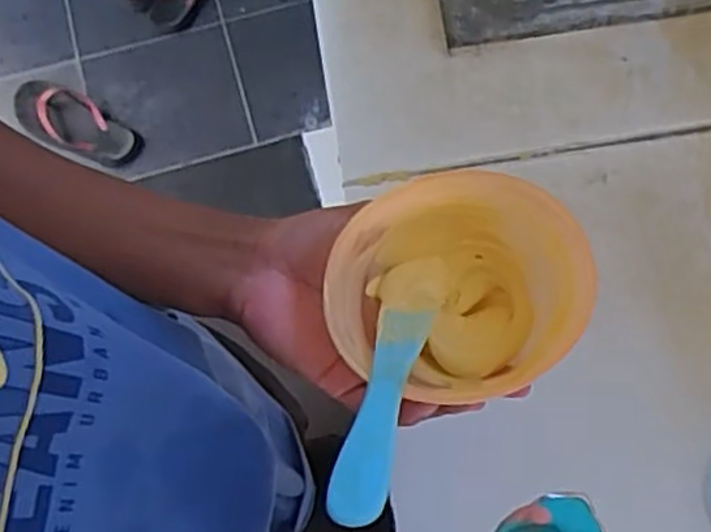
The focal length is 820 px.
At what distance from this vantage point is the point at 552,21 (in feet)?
2.205

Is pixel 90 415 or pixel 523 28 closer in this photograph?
pixel 90 415

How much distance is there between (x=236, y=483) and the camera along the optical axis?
0.410 metres

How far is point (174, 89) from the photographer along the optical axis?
5.505ft

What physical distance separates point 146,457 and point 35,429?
2.96 inches

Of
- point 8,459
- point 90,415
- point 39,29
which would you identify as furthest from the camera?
point 39,29

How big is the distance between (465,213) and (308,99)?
1226 mm

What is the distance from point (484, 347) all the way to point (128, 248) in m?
0.191

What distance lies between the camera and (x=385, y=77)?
2.176ft

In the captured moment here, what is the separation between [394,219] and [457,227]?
3.8 centimetres

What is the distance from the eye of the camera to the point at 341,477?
12.84 inches

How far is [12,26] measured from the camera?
176.4 cm

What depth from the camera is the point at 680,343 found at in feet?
1.906

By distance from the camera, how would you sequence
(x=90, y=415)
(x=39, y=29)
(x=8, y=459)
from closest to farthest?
(x=8, y=459) → (x=90, y=415) → (x=39, y=29)

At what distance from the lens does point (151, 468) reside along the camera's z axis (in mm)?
372

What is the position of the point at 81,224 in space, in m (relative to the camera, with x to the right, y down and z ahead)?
(-0.136, -0.020, 0.426)

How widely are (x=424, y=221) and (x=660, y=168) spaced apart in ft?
0.926

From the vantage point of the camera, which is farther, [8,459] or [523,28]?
[523,28]

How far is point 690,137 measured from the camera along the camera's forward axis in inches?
24.73

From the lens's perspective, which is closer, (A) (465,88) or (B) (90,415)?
(B) (90,415)

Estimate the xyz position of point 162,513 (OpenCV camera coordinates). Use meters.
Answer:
(-0.086, 0.111, 0.377)

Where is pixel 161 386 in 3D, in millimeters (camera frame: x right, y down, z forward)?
(-86, 54, 378)

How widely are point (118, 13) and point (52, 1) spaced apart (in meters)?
0.157
